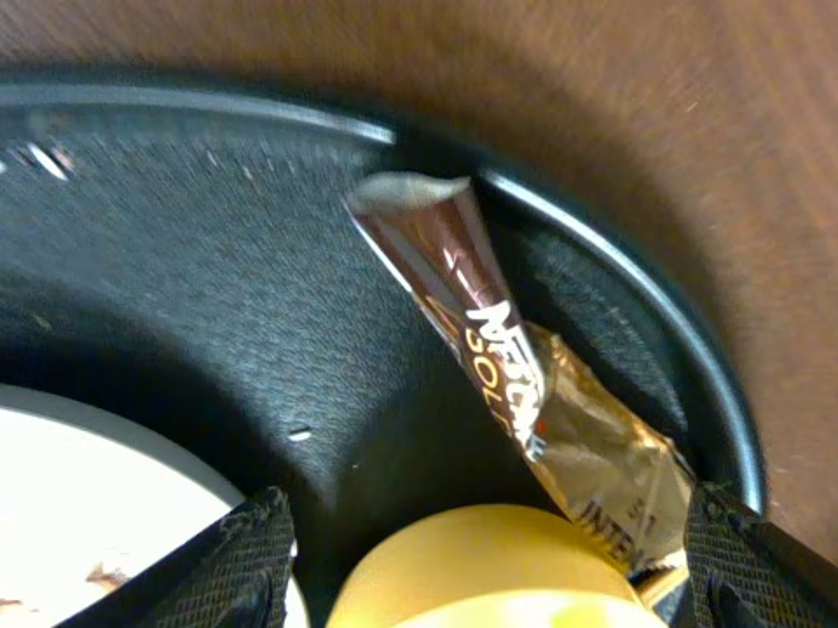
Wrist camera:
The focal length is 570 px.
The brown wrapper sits 76 mm from the gripper's fingertips.
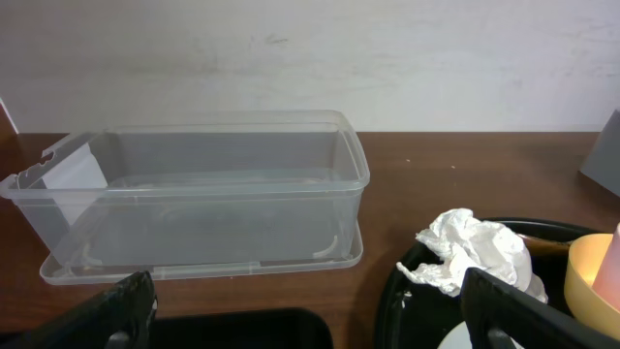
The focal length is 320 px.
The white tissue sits 256 mm from the gripper's fingertips.
